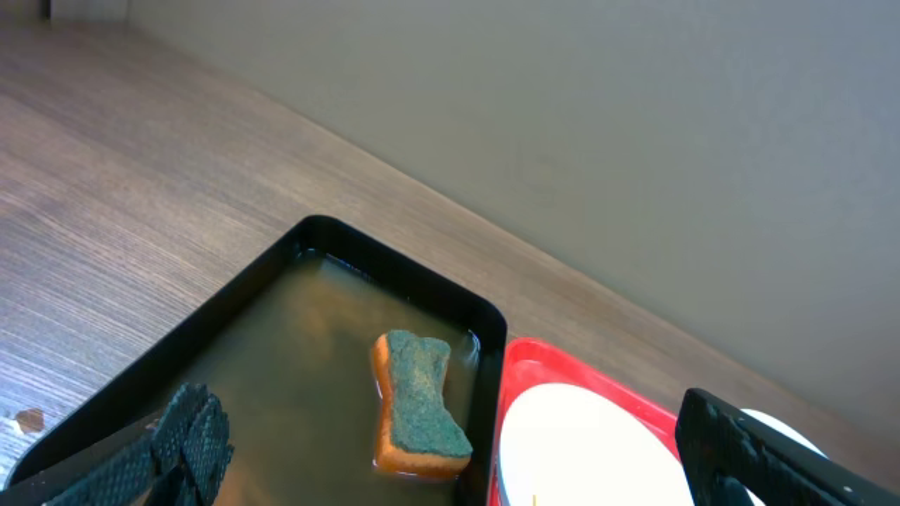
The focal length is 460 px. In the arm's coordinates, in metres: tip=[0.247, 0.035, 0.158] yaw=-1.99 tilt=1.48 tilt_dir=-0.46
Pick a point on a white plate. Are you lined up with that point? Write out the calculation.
White plate: pixel (582, 450)
Spot straight below the gripper: below the picture
Error right in the picture ≈ 0.201 m
Error up in the picture ≈ 0.158 m
Picture right, in the arm's axes = (cos(yaw), sin(yaw)) = (cos(-1.99), sin(-1.99)) = (-0.407, -0.913)
Picture up, in the arm's axes = (-sin(yaw), cos(yaw)) = (0.913, -0.407)
Move = error right × picture right + error up × picture up = 0.201 × (-0.407, -0.913) + 0.158 × (0.913, -0.407) = (0.062, -0.248) m
New position = tip + move = (0.247, 0.035) + (0.062, -0.248) = (0.309, -0.213) m
Distance to move = √(0.062² + (-0.248)²) = 0.256 m
Lined up (within 0.02 m)? 0.256 ≥ 0.02, so no
